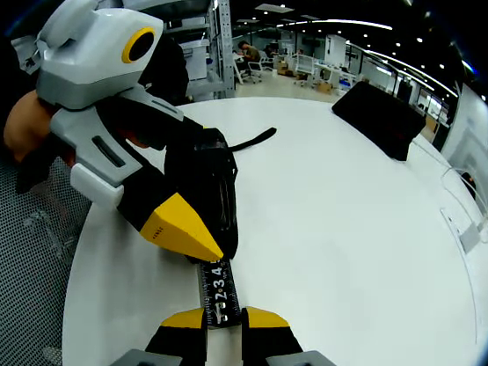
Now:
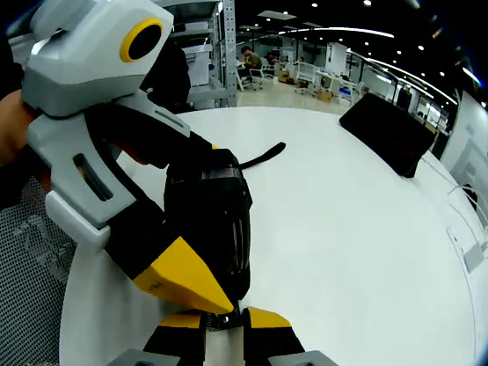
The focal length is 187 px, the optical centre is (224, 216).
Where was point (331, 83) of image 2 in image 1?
[330, 75]
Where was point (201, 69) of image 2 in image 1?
[199, 64]
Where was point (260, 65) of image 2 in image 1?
[259, 58]
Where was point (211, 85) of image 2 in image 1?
[209, 79]
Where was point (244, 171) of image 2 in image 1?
[234, 152]
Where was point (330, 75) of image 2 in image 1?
[329, 67]
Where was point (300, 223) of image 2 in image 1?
[287, 196]
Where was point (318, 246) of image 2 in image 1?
[305, 217]
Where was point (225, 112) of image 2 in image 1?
[221, 102]
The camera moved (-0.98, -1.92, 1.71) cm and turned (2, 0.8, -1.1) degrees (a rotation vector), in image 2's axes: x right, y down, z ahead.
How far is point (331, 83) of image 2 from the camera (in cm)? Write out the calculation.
Match in image 1: (330, 75)
Lens distortion: too large to triangulate
Depth ≈ 267.3 cm
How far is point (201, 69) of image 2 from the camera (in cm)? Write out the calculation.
Match in image 1: (199, 64)
Lens distortion: too large to triangulate
Depth ≈ 88.5 cm
